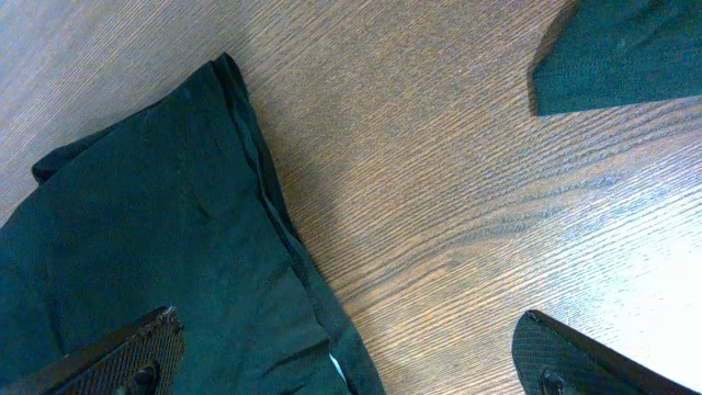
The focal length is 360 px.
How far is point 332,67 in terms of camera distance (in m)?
0.24

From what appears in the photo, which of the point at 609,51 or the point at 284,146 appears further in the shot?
the point at 284,146

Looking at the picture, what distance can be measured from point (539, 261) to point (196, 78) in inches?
10.03

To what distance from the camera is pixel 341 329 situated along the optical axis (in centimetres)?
23.6

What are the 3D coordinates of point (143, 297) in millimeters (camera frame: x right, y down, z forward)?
(-167, 83, 288)

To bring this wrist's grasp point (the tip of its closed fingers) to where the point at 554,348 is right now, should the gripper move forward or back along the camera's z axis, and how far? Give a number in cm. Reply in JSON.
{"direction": "back", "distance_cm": 1.7}

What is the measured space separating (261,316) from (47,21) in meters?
0.34

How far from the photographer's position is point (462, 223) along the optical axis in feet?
0.70

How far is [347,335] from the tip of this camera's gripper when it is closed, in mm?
151

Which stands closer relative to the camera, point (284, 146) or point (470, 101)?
point (470, 101)

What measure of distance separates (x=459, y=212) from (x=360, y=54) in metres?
0.12

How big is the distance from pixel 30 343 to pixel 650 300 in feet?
1.61

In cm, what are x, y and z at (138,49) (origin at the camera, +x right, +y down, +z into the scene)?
(-17.3, -12.1, 29.3)

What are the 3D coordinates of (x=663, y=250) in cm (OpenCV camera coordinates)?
(16.4, 2.8, 18.3)

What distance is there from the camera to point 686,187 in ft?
0.59

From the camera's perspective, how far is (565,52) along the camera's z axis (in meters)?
0.19

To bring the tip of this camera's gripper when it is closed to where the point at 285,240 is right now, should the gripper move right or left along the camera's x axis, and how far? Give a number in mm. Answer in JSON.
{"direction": "left", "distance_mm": 42}

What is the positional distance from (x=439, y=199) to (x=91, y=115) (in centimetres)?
30.7

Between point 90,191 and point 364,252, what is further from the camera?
point 90,191

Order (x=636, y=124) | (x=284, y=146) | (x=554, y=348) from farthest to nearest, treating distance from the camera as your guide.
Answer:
(x=284, y=146) > (x=636, y=124) > (x=554, y=348)

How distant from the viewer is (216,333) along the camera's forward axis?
0.27 meters

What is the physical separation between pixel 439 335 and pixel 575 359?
15.9cm

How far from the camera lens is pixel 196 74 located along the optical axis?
0.837ft

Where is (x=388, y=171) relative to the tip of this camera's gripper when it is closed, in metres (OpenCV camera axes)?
(0.026, -0.050, 0.134)

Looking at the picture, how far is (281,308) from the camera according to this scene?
0.25 metres

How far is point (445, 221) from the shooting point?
0.22 metres

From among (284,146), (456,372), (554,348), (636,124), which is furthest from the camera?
(284,146)
